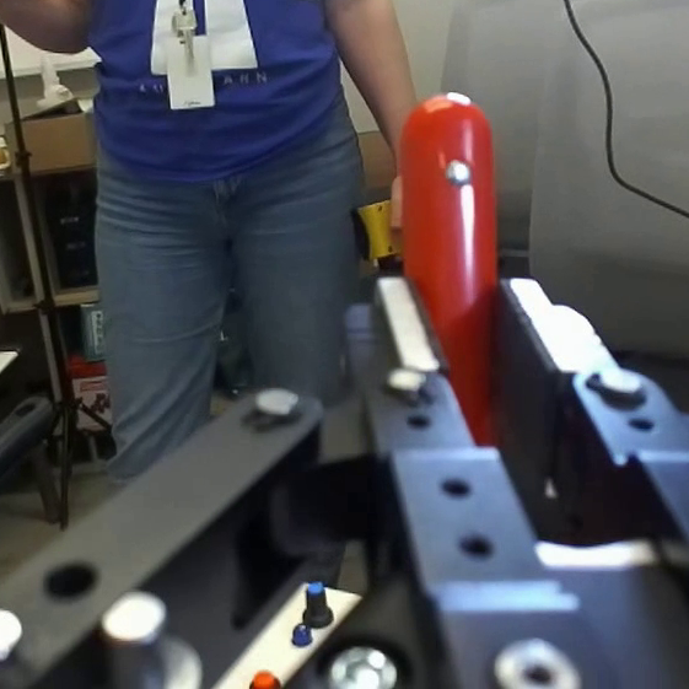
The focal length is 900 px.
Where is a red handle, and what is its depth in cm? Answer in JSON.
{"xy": [443, 152], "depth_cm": 16.5}
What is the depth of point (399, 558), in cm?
10.1
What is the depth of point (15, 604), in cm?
8.8
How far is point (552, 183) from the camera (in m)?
1.501
